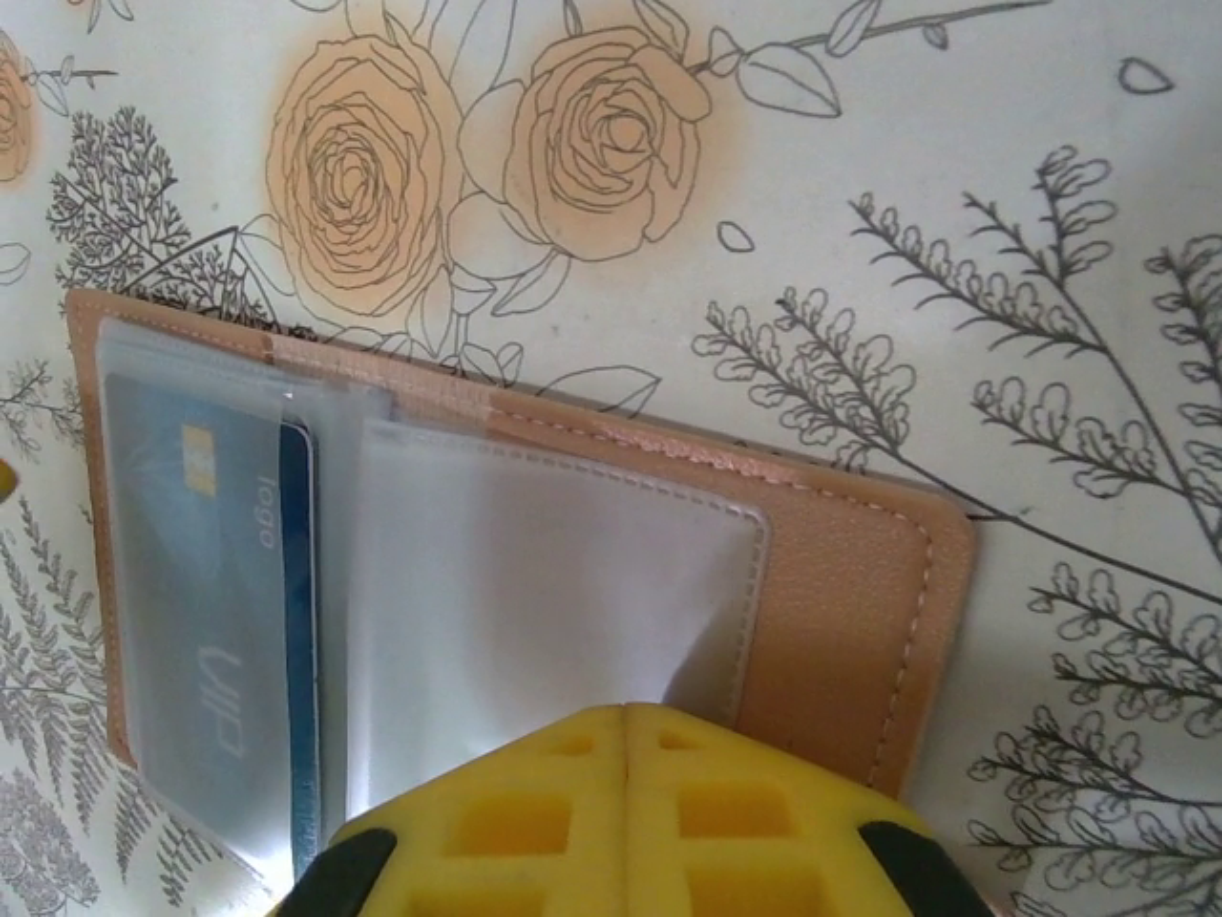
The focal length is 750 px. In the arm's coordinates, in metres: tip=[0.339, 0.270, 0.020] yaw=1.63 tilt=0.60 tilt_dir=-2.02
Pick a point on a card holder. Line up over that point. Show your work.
Card holder: at (531, 583)
Where the gripper would land: (645, 724)
Gap right in the image ≈ -0.017 m
Gap up in the image ≈ 0.017 m
Image right, in the arm's axes = (cos(yaw), sin(yaw)) = (cos(1.63), sin(1.63)) = (-0.059, 0.998)
Image up, in the arm's axes = (-sin(yaw), cos(yaw)) = (-0.998, -0.059)
Move = gap right × image right + gap up × image up = -0.017 × (-0.059, 0.998) + 0.017 × (-0.998, -0.059) = (-0.016, -0.018) m
Goal = tip + move = (0.339, 0.270) + (-0.016, -0.018) = (0.323, 0.252) m
Length of the move = √((-0.016)² + (-0.018)²) = 0.024 m
Already lined up (within 0.02 m)? 0.024 ≥ 0.02, so no
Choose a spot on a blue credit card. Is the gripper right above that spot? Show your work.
Blue credit card: at (210, 478)
Where the gripper would land: (645, 724)
Gap right in the image ≈ -0.085 m
Gap up in the image ≈ 0.027 m
Image right, in the arm's axes = (cos(yaw), sin(yaw)) = (cos(1.63), sin(1.63)) = (-0.059, 0.998)
Image up, in the arm's axes = (-sin(yaw), cos(yaw)) = (-0.998, -0.059)
Move = gap right × image right + gap up × image up = -0.085 × (-0.059, 0.998) + 0.027 × (-0.998, -0.059) = (-0.022, -0.086) m
Goal = tip + move = (0.339, 0.270) + (-0.022, -0.086) = (0.317, 0.184) m
Length of the move = √((-0.022)² + (-0.086)²) = 0.089 m
Lined up (within 0.02 m)? 0.089 ≥ 0.02, so no
